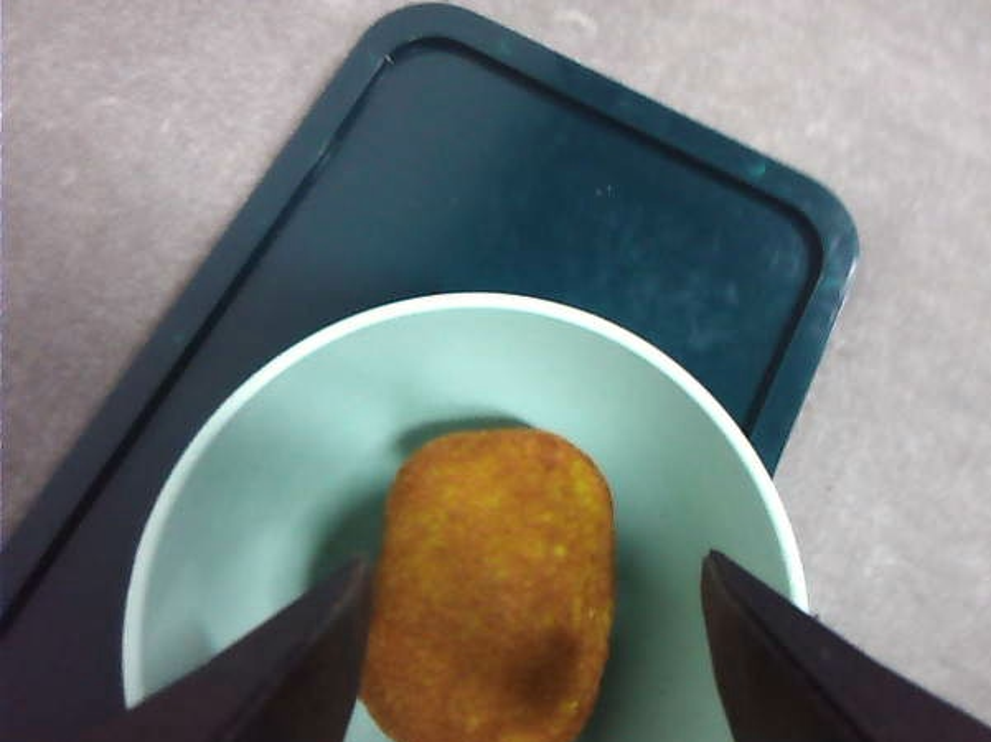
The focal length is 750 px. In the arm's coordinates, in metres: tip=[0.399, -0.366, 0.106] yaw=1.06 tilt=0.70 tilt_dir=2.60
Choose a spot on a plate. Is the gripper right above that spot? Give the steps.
Plate: at (660, 479)
Going straight down, the gripper lands at: (543, 590)
Error right in the picture ≈ 0.027 m
Error up in the picture ≈ 0.025 m
Picture right, in the arm's axes = (cos(yaw), sin(yaw)) = (cos(1.06), sin(1.06)) = (0.489, 0.872)
Picture up, in the arm's axes = (-sin(yaw), cos(yaw)) = (-0.872, 0.489)
Move = error right × picture right + error up × picture up = 0.027 × (0.489, 0.872) + 0.025 × (-0.872, 0.489) = (-0.009, 0.036) m
Goal = tip + move = (0.399, -0.366) + (-0.009, 0.036) = (0.390, -0.330) m
Distance to move = √((-0.009)² + 0.036²) = 0.037 m
Lined up (within 0.02 m)? 0.037 ≥ 0.02, so no
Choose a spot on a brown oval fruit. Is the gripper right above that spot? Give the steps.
Brown oval fruit: at (490, 615)
Going straight down, the gripper lands at: (543, 590)
Error right in the picture ≈ -0.010 m
Error up in the picture ≈ -0.005 m
Picture right, in the arm's axes = (cos(yaw), sin(yaw)) = (cos(1.06), sin(1.06)) = (0.489, 0.872)
Picture up, in the arm's axes = (-sin(yaw), cos(yaw)) = (-0.872, 0.489)
Move = error right × picture right + error up × picture up = -0.010 × (0.489, 0.872) + (-0.005) × (-0.872, 0.489) = (-0.001, -0.011) m
Goal = tip + move = (0.399, -0.366) + (-0.001, -0.011) = (0.398, -0.377) m
Distance to move = √((-0.001)² + (-0.011)²) = 0.011 m
Lined up (within 0.02 m)? 0.011 < 0.02, so yes
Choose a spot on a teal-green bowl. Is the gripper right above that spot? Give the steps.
Teal-green bowl: at (249, 513)
Going straight down, the gripper lands at: (543, 590)
Error right in the picture ≈ -0.061 m
Error up in the picture ≈ 0.016 m
Picture right, in the arm's axes = (cos(yaw), sin(yaw)) = (cos(1.06), sin(1.06)) = (0.489, 0.872)
Picture up, in the arm's axes = (-sin(yaw), cos(yaw)) = (-0.872, 0.489)
Move = error right × picture right + error up × picture up = -0.061 × (0.489, 0.872) + 0.016 × (-0.872, 0.489) = (-0.044, -0.045) m
Goal = tip + move = (0.399, -0.366) + (-0.044, -0.045) = (0.355, -0.411) m
Distance to move = √((-0.044)² + (-0.045)²) = 0.063 m
Lined up (within 0.02 m)? 0.063 ≥ 0.02, so no
